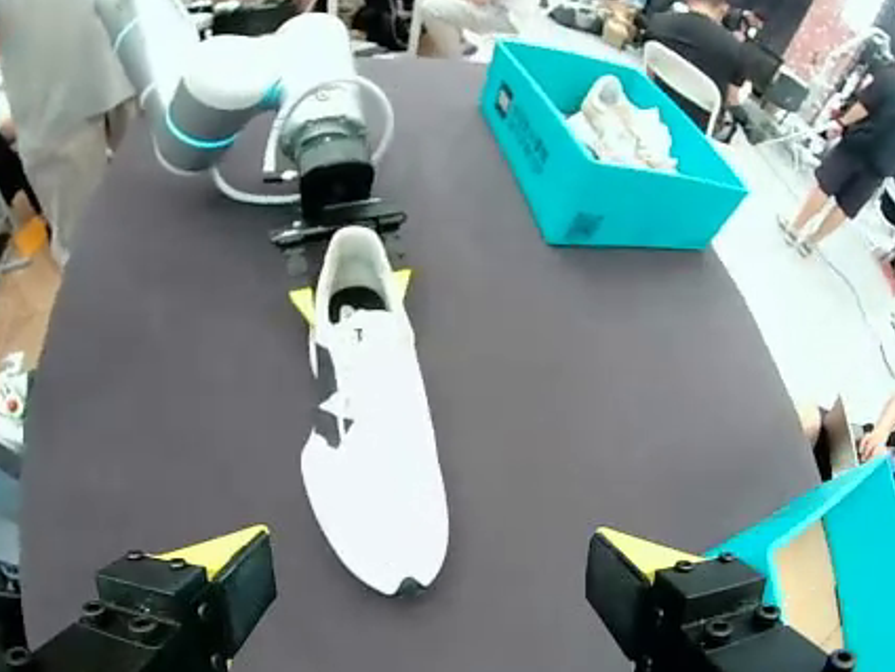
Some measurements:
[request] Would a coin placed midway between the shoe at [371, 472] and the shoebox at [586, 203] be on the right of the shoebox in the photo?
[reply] no
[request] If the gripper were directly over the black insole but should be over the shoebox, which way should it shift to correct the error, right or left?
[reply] right
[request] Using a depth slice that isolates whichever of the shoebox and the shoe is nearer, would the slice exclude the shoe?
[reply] no
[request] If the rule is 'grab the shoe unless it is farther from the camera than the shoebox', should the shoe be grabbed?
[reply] yes
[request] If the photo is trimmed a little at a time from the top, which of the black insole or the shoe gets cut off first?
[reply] the black insole
